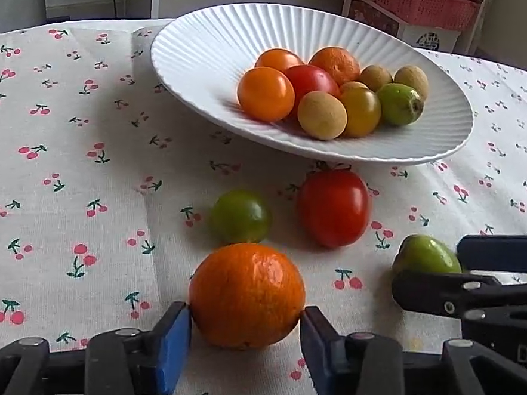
Q1. Before I pick it up, is the orange tomato at (266,93) wider than 2 centimetres? Return a boolean.
A1. true

Q2. Please identify which of the mandarin at (246,290) and the red tomato at (333,198) is nearest the camera.
A2. the mandarin

Q3. Planning a pinch grasp: is the mandarin at (246,290) narrower than the 2 centimetres finger gap? Return a boolean.
A3. false

Q4. the red tomato at (333,198) broader than 5.6 centimetres
Return a boolean.
A4. false

Q5. Estimate, in the real 3D scene, the distance from the white ribbed plate at (203,53) to the orange tomato at (266,93).
A5. 7.6 centimetres

Q6. How much is the distance from the mandarin at (246,290) to the red tomato at (333,198)?
A6. 8.0 centimetres

